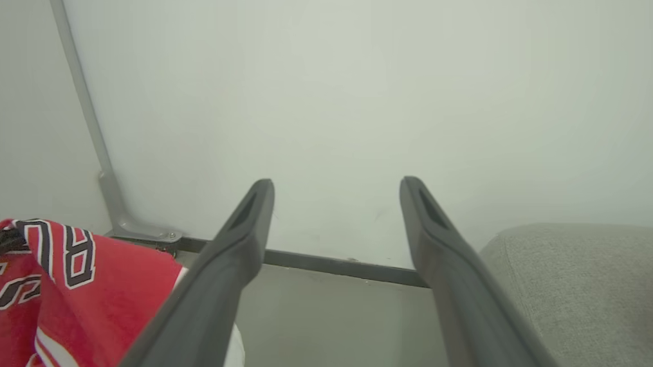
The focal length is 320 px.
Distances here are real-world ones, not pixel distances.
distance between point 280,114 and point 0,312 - 569 mm
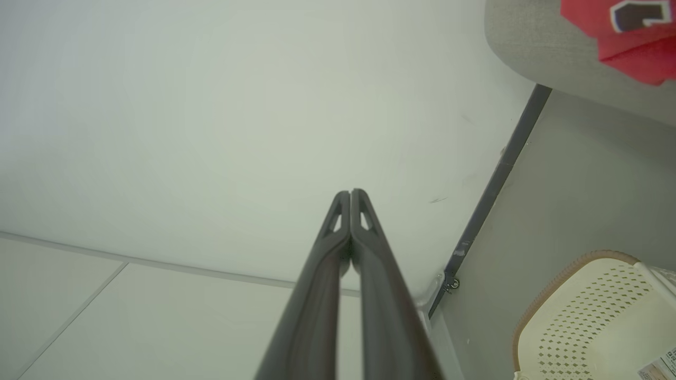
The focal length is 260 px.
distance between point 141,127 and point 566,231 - 1131 mm
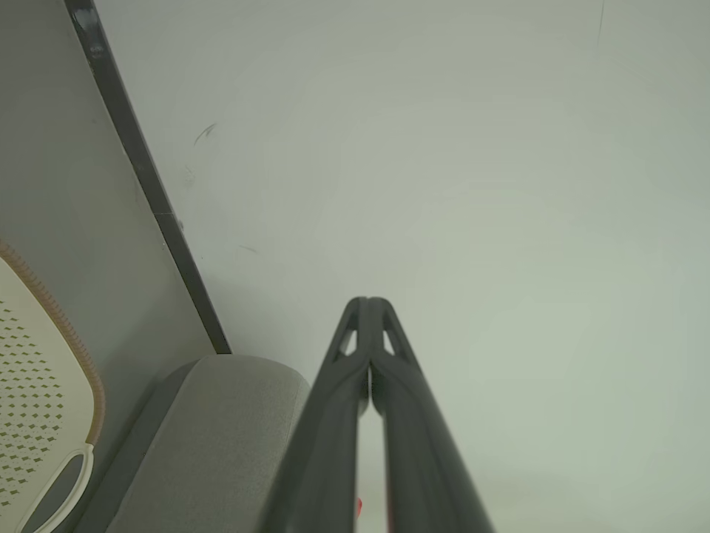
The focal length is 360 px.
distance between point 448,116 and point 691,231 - 355 mm
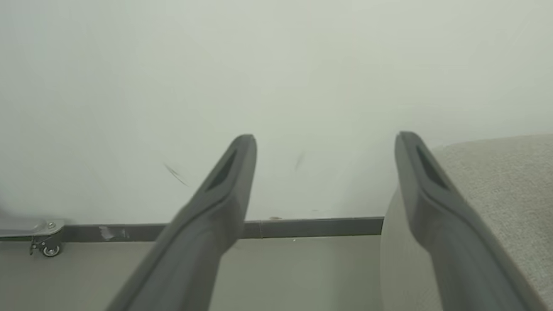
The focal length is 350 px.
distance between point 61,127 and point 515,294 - 867 mm
